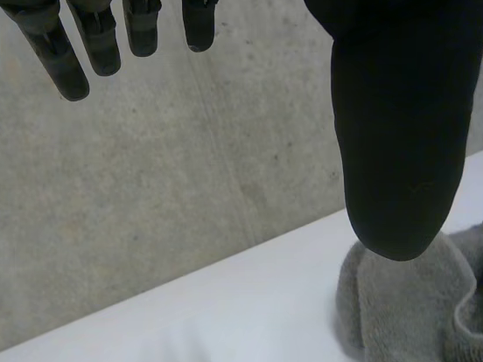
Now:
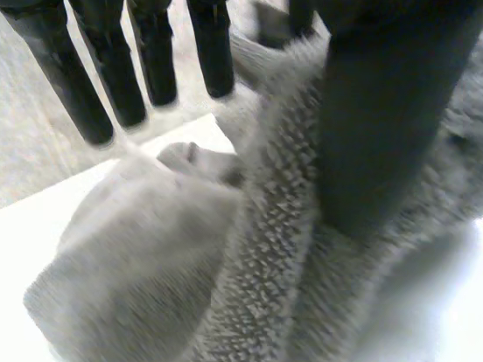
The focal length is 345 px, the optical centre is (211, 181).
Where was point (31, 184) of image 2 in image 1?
[218, 249]
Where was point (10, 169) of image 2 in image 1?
[202, 232]
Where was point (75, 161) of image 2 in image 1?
[260, 228]
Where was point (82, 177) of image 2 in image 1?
[268, 246]
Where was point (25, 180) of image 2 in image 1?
[214, 245]
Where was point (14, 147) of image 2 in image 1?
[208, 211]
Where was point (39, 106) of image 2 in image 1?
[234, 173]
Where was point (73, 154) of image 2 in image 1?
[258, 221]
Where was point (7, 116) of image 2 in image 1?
[206, 182]
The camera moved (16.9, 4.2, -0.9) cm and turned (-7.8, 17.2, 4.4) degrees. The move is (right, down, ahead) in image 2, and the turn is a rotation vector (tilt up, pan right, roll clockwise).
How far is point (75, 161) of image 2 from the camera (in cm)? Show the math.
Match in image 1: (260, 228)
Lens distortion: small
Corrected for the turn = (260, 228) rotated by (7.8, -17.2, -4.4) degrees = (157, 181)
Shift in x = 157 - 75 = 82 px
Pixels from centre = 157 - 211 = -54 px
Depth = (focal length * move right - pixels from centre * move ahead) / shift = (345 * 16.9 - (-54) * (-0.9)) / 82 = (5830.5 - 48.6) / 82 = 5781.9 / 82 = 70.5 cm
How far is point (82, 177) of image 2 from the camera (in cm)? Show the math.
Match in image 1: (268, 246)
Lens distortion: small
Corrected for the turn = (268, 246) rotated by (7.8, -17.2, -4.4) degrees = (166, 197)
Shift in x = 166 - 82 = 84 px
Pixels from centre = 166 - 211 = -45 px
Depth = (focal length * move right - pixels from centre * move ahead) / shift = (345 * 16.9 - (-45) * (-0.9)) / 84 = (5830.5 - 40.5) / 84 = 5790 / 84 = 68.9 cm
